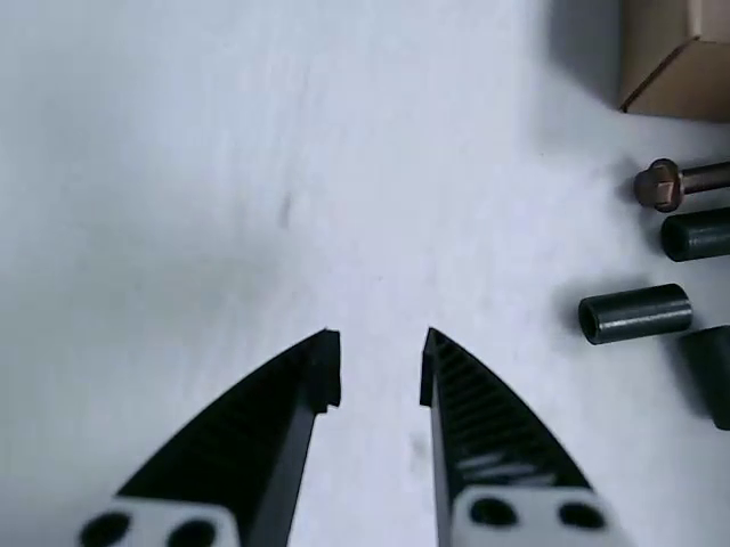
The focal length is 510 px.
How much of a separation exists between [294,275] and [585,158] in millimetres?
129

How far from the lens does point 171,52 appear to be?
0.750 feet

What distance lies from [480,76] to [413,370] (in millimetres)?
129

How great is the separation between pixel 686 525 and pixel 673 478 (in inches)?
0.68

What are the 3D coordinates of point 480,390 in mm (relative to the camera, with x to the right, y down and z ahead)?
(24, 25, 108)

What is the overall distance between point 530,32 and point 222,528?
227mm

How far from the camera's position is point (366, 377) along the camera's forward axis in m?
0.20

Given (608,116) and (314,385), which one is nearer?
(314,385)

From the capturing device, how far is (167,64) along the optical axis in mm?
228

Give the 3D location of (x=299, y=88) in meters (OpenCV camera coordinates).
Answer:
(-0.029, -0.079, 0.223)

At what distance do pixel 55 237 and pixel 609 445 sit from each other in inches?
9.27

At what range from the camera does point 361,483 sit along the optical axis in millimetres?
194

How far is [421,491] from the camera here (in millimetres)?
193

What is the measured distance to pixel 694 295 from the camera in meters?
0.20

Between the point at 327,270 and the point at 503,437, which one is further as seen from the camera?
the point at 327,270

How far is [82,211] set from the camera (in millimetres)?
217

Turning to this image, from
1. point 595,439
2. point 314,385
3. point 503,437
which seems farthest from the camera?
point 595,439

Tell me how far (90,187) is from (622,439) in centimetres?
23.5

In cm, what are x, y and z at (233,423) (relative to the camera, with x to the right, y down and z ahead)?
(-2.6, 2.9, 10.0)

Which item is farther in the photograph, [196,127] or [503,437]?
[196,127]

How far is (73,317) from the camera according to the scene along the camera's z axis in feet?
0.69

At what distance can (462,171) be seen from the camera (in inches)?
8.44

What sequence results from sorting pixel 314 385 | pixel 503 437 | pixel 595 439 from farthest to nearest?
pixel 595 439
pixel 314 385
pixel 503 437
